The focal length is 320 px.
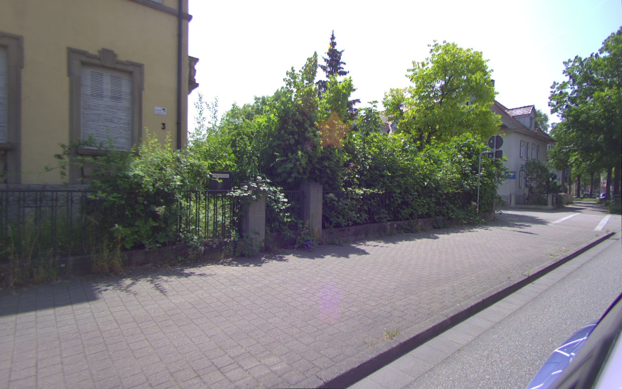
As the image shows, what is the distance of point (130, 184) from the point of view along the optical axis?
18.2ft

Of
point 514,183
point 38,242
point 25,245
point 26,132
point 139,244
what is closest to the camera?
point 25,245

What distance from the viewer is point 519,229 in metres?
12.1

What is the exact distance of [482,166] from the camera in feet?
49.9

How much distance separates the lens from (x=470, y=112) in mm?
24470

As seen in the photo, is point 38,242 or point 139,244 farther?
point 139,244

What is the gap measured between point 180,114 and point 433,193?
893cm

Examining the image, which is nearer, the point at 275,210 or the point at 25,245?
the point at 25,245

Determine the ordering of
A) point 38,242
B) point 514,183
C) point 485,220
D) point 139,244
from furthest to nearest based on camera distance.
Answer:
point 514,183 > point 485,220 > point 139,244 > point 38,242

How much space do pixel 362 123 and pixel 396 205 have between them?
307 cm

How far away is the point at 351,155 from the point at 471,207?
22.2 feet

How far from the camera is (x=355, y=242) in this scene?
8165 mm

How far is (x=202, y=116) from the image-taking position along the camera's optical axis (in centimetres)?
1172

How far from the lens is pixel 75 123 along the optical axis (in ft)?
25.1

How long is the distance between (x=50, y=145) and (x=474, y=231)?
40.4 feet

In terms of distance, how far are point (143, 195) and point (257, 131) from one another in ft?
12.1

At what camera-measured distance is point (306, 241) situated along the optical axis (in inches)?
297

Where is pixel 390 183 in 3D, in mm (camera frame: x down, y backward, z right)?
(-212, -10324, 2690)

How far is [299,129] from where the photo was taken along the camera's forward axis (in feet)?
29.5

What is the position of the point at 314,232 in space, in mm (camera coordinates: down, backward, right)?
(984, -7816, 179)

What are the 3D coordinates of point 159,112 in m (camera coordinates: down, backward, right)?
(-2.06, -8.83, -4.03)

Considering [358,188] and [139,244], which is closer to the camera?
[139,244]

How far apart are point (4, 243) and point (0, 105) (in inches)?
153
